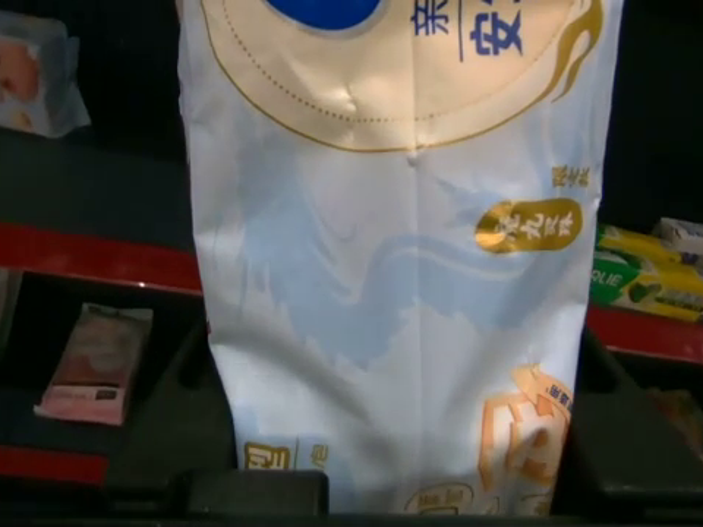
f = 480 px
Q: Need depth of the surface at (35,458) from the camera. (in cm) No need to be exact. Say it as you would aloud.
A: Sixty-five centimetres.
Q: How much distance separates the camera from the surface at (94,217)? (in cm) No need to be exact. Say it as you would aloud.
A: Forty-three centimetres.
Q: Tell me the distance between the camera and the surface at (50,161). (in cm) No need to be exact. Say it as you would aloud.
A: Forty-eight centimetres.
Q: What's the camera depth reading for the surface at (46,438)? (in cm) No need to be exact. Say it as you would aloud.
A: Sixty-six centimetres.
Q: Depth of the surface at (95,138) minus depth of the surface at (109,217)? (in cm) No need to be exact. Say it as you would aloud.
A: Nine centimetres.
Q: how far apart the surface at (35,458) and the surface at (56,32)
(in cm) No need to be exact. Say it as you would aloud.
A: Fifty-five centimetres.
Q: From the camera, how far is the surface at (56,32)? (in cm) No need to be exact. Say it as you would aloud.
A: Forty-six centimetres.
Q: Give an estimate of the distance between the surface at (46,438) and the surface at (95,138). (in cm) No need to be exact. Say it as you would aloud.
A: Forty-three centimetres.
